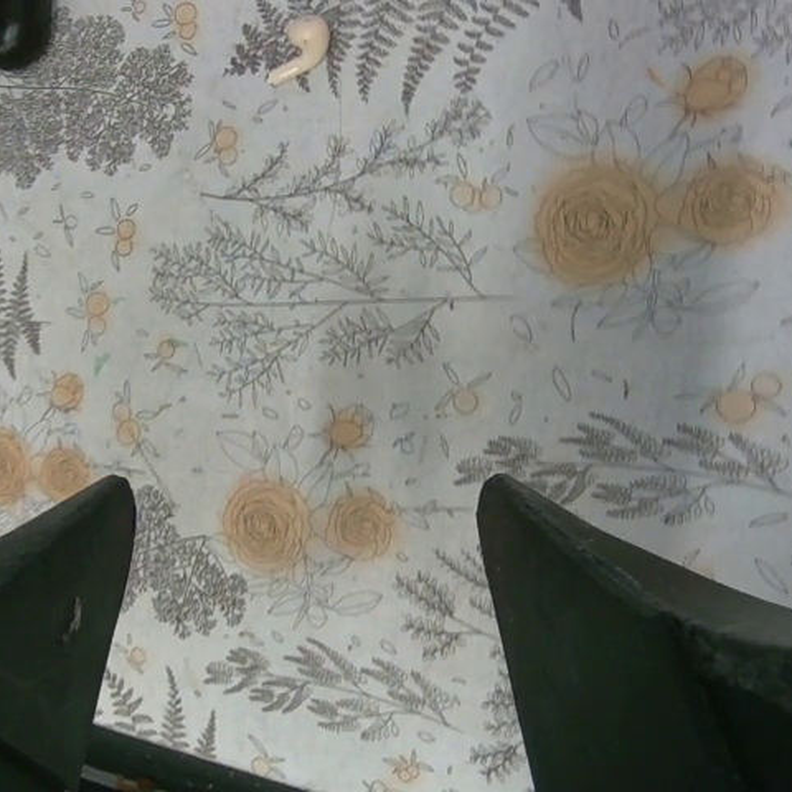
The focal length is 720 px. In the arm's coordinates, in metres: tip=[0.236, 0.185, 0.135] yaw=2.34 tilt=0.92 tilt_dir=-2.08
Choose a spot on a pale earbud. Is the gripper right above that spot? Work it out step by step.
Pale earbud: at (309, 32)
Spot straight below the gripper: (434, 447)
Offset right in the picture ≈ -0.048 m
Offset up in the picture ≈ 0.165 m
Picture right, in the arm's axes = (cos(yaw), sin(yaw)) = (cos(2.34), sin(2.34)) = (-0.696, 0.718)
Picture up, in the arm's axes = (-sin(yaw), cos(yaw)) = (-0.718, -0.696)
Move = offset right · picture right + offset up · picture up = -0.048 · (-0.696, 0.718) + 0.165 · (-0.718, -0.696) = (-0.085, -0.149) m
Target = tip + move = (0.236, 0.185) + (-0.085, -0.149) = (0.151, 0.036) m
Length of the move = √((-0.085)² + (-0.149)²) = 0.172 m
Lined up (within 0.02 m)? 0.172 ≥ 0.02, so no
